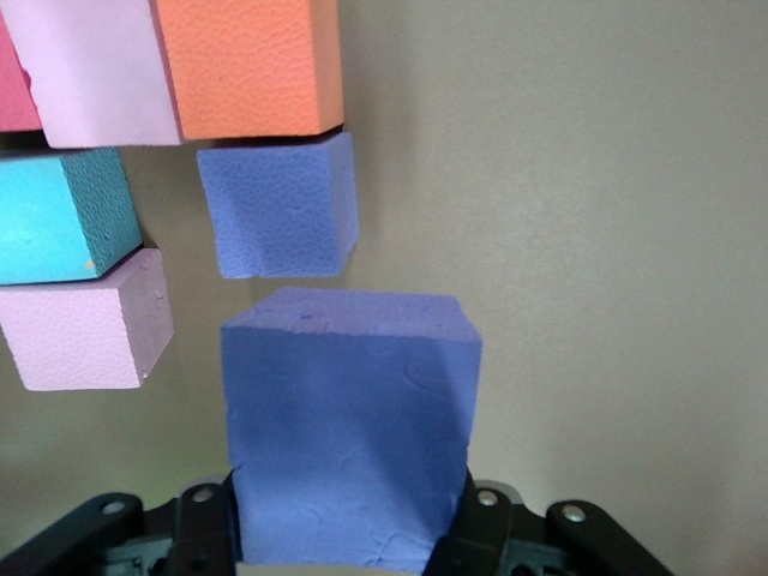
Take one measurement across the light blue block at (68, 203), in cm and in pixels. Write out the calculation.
Real size ~ 6.2 cm
Edges: (66, 151), (71, 280)
Size in the image = sqrt((71 - 66)**2 + (280 - 151)**2) = 129 px
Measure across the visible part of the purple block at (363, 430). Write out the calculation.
Real size ~ 5.6 cm
Edges: (228, 423), (469, 436)
Size in the image = sqrt((469 - 228)**2 + (436 - 423)**2) = 241 px
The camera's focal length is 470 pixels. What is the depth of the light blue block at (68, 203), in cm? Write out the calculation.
Distance = focal length * real size / size in the image = 470 * 6.2 / 129 = 22.6 cm
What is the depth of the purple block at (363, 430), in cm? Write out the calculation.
Distance = focal length * real size / size in the image = 470 * 5.6 / 241 = 10.9 cm
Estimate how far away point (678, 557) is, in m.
0.360
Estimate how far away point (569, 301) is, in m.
0.276
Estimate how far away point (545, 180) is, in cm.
24.7
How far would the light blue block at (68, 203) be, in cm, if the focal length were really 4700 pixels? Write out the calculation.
Distance = focal length * real size / size in the image = 4700 * 6.2 / 129 = 225.9 cm
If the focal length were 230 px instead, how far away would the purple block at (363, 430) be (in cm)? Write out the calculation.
Distance = focal length * real size / size in the image = 230 * 5.6 / 241 = 5.3 cm
